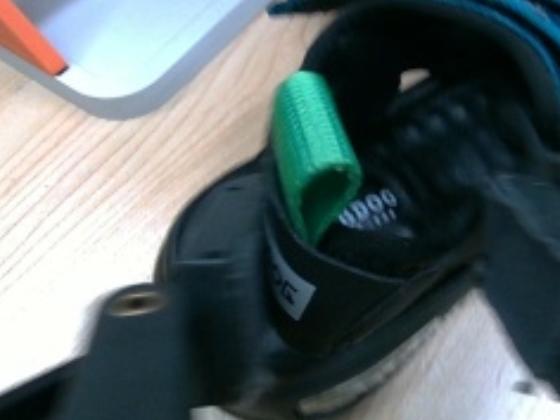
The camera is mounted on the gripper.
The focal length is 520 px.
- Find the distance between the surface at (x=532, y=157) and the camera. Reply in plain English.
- From where the picture was taken, the surface at (x=532, y=157) is about 0.110 m away.
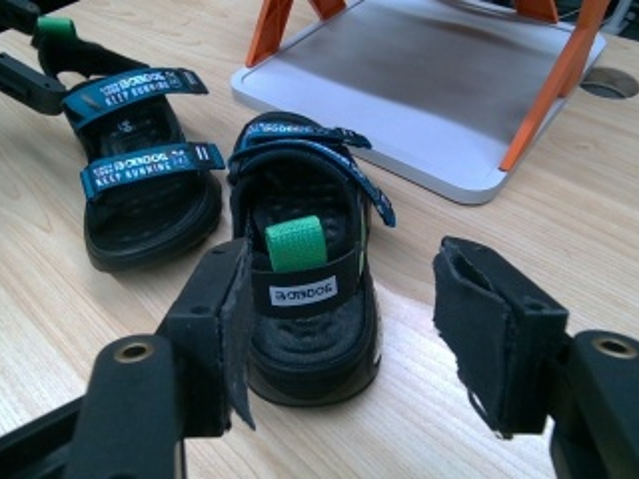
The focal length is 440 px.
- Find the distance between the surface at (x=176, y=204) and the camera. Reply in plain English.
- From where the picture was taken, the surface at (x=176, y=204) is about 0.259 m away.
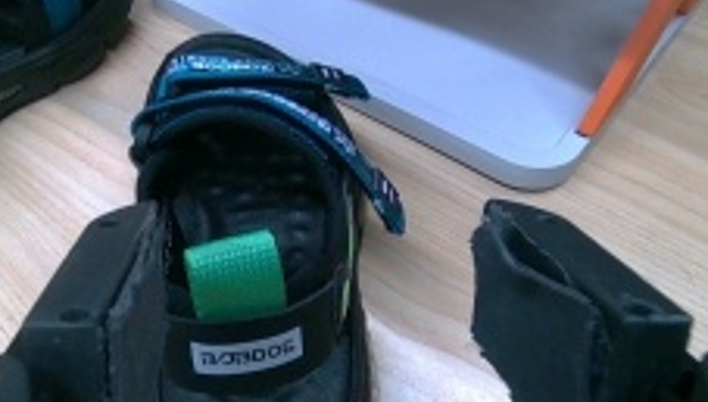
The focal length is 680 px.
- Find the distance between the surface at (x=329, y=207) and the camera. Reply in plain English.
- From where the picture was taken, the surface at (x=329, y=207) is about 0.197 m away.
